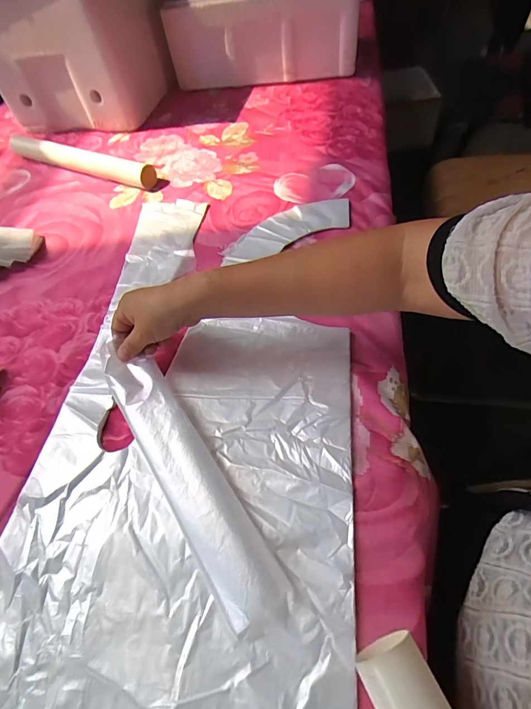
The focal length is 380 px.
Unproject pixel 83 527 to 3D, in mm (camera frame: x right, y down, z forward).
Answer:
(-160, 153, 335)

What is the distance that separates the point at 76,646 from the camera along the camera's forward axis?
0.287m

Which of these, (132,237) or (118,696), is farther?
(132,237)

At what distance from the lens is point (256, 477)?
13.62 inches

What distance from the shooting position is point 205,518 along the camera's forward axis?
31.3 centimetres

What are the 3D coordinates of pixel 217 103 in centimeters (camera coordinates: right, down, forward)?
(-9.8, -51.7, 78.3)

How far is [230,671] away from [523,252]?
0.340 m

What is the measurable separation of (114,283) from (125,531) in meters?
0.328

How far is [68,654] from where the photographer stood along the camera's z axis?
28.4 centimetres

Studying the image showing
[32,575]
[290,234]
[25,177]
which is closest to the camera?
[32,575]

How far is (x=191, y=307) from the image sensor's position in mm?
358

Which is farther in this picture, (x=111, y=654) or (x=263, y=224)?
(x=263, y=224)

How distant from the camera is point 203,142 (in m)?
0.718

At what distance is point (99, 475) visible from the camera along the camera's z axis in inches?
14.20

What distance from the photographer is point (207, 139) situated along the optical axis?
0.723 metres

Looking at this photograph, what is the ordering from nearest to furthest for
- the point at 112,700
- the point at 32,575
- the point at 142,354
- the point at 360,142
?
1. the point at 112,700
2. the point at 32,575
3. the point at 142,354
4. the point at 360,142

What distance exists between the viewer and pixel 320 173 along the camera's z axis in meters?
0.609

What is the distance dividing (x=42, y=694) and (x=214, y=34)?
0.995 metres

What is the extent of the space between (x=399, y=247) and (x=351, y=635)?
289 mm

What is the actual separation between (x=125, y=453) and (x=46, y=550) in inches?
3.89

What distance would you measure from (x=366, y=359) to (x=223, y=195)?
1.218 ft

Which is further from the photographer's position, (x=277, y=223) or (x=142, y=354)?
(x=277, y=223)

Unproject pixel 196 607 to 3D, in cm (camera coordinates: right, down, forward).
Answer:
(-5.4, 19.6, 29.6)
